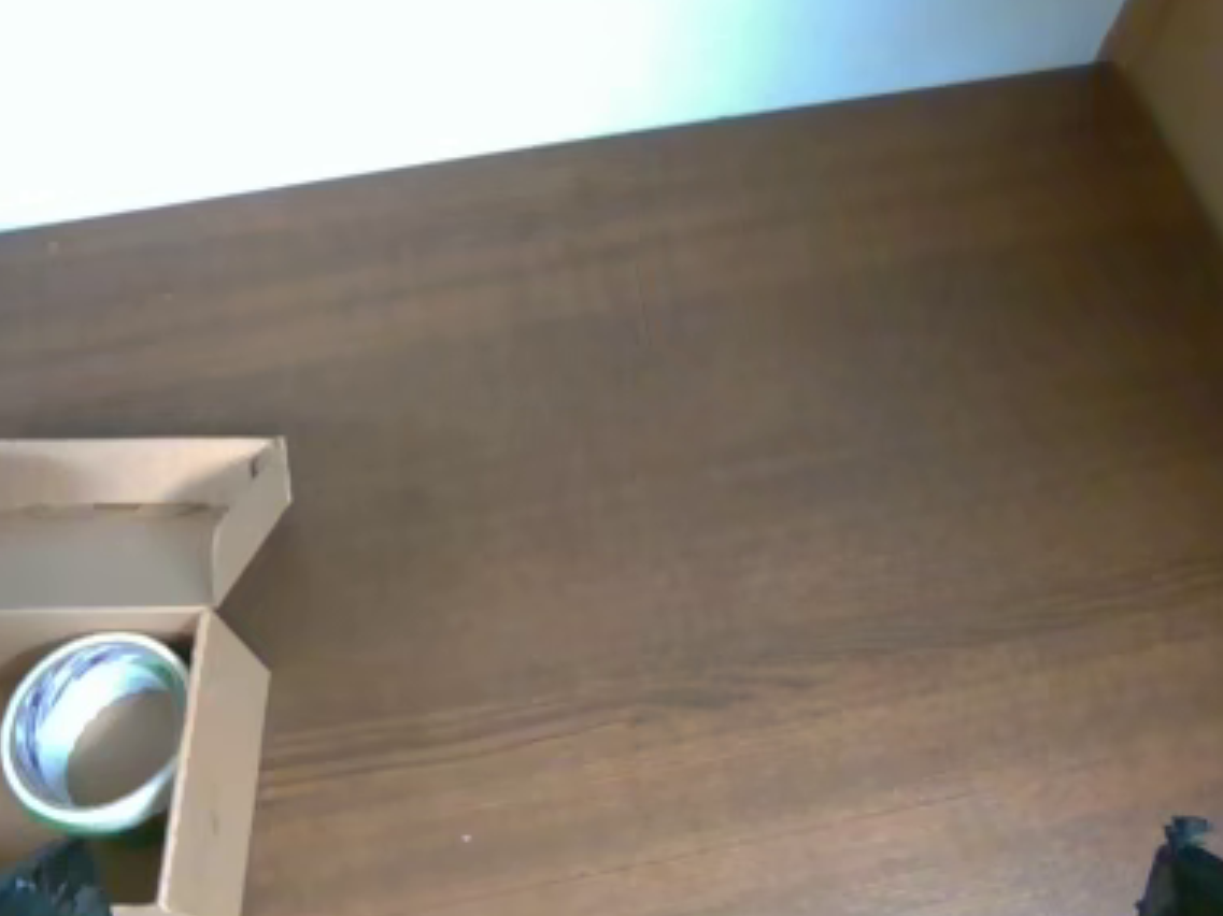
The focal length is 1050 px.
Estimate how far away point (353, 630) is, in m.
0.587
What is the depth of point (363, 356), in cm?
66.9
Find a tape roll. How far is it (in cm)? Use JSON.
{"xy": [95, 717], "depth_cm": 55.2}
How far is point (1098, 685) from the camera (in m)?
0.584
